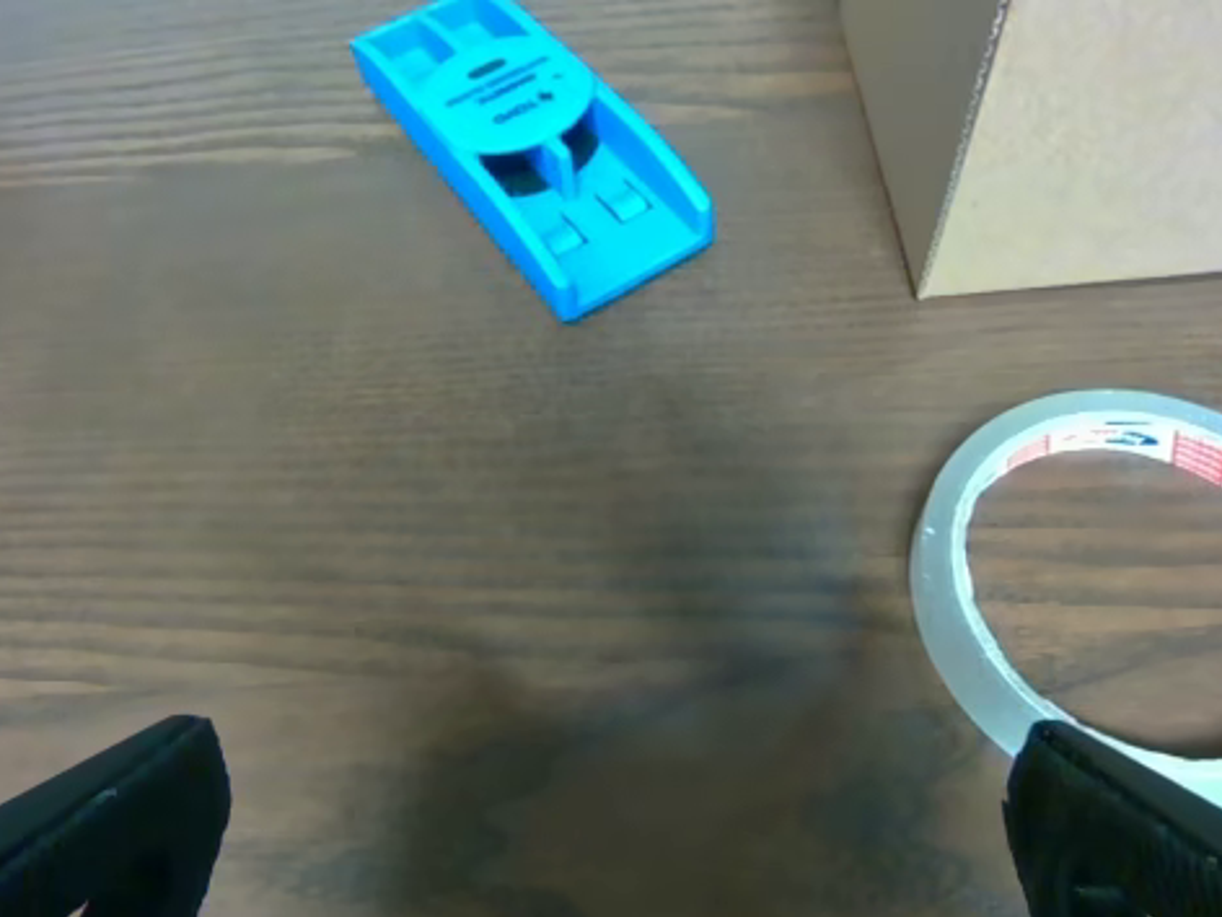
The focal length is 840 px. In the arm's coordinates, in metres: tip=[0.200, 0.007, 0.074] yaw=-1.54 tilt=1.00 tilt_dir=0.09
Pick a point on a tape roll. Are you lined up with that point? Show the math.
Tape roll: pixel (1163, 428)
Spot straight below the gripper: (645, 854)
Error right in the image: about 0.122 m
Error up in the image: about 0.086 m
Image right, in the arm's axes = (cos(yaw), sin(yaw)) = (cos(-1.54), sin(-1.54)) = (0.031, -1.000)
Image up, in the arm's axes = (-sin(yaw), cos(yaw)) = (1.000, 0.031)
Move = error right * image right + error up * image up = 0.122 * (0.031, -1.000) + 0.086 * (1.000, 0.031) = (0.090, -0.119) m
Goal = tip + move = (0.200, 0.007) + (0.090, -0.119) = (0.290, -0.112) m
Length of the move = sqrt(0.090^2 + (-0.119)^2) = 0.149 m
Lined up (within 0.02 m)? 0.149 >= 0.02, so no
